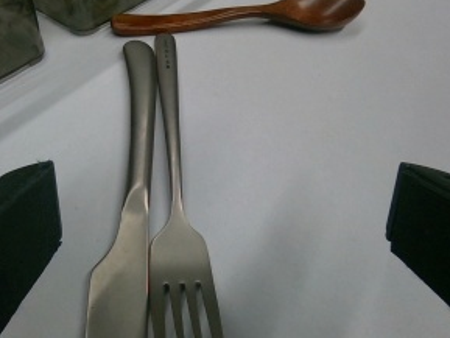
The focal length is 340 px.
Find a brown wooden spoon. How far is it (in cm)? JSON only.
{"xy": [313, 11], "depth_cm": 23.6}
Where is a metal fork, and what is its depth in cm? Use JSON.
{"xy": [179, 265], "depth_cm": 13.0}
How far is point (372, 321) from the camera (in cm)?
12.7
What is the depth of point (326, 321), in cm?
12.5
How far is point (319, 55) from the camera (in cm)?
23.1
